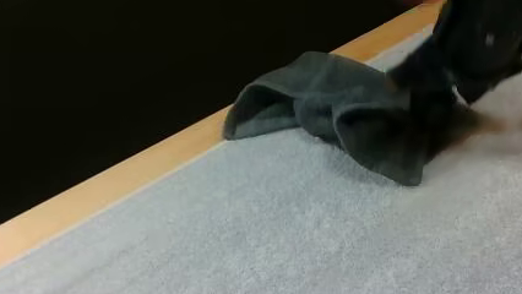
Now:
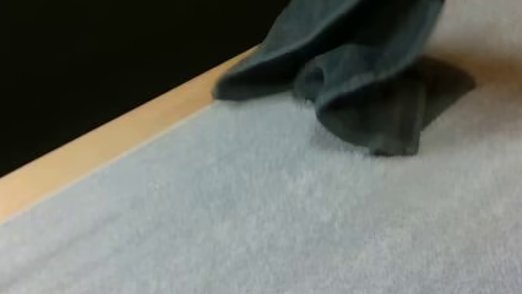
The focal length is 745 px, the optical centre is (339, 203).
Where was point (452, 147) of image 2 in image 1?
[456, 180]
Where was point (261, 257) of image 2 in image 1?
[270, 287]
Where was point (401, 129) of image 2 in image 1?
[405, 161]
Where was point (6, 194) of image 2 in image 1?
[25, 229]
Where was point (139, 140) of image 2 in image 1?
[153, 176]
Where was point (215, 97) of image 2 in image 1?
[224, 136]
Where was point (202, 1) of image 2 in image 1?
[215, 45]
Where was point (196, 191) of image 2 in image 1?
[208, 224]
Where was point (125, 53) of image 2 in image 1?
[140, 95]
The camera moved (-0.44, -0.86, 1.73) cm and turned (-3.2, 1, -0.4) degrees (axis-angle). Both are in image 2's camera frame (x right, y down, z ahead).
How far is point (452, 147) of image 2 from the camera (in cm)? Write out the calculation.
In image 1: (456, 180)
Lens distortion: small
Corrected for the turn = (456, 180) rotated by (3.2, -1, 0.4) degrees = (443, 139)
Shift in x = 443 − 452 = -9 px, too small to triangulate
Depth ≈ 62.5 cm
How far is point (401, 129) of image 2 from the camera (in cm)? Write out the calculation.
In image 1: (405, 161)
Lens distortion: small
Corrected for the turn = (405, 161) rotated by (3.2, -1, 0.4) degrees = (393, 120)
Shift in y = 120 − 129 = -9 px, too small to triangulate
Depth ≈ 63.2 cm
